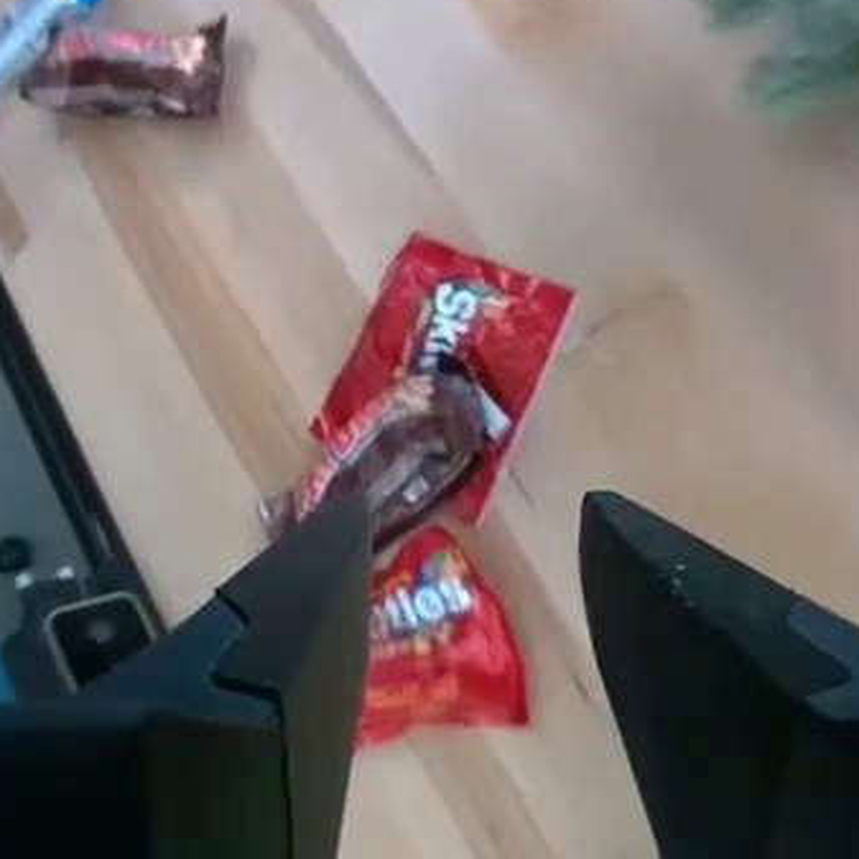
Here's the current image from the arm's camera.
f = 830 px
<question>the red candy near (449,669) relative to the jaws, all three axes please
(Unit: centimetres)</question>
<answer>0.1 cm to the left, 12.1 cm down, 12.3 cm forward</answer>
<question>the dark brown candy near (113,72) relative to the jaws, all three axes please
(Unit: centimetres)</question>
<answer>13.2 cm to the left, 6.0 cm up, 25.4 cm forward</answer>
